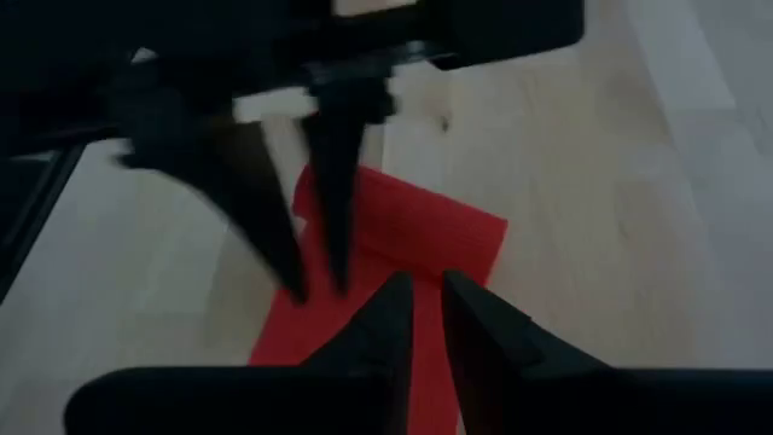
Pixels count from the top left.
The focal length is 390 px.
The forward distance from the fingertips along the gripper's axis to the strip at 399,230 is 7.6 centimetres.
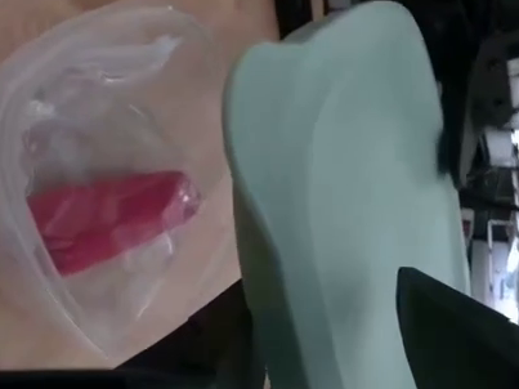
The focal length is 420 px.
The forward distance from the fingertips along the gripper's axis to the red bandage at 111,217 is 13.6 centimetres.
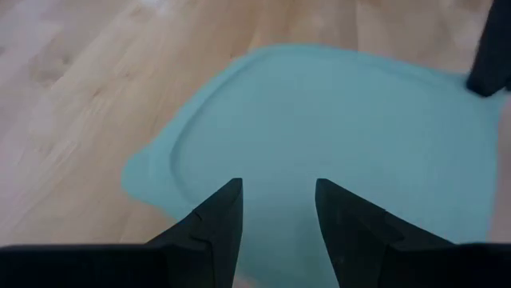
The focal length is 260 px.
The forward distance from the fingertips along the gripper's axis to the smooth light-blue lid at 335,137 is 13.6 centimetres.
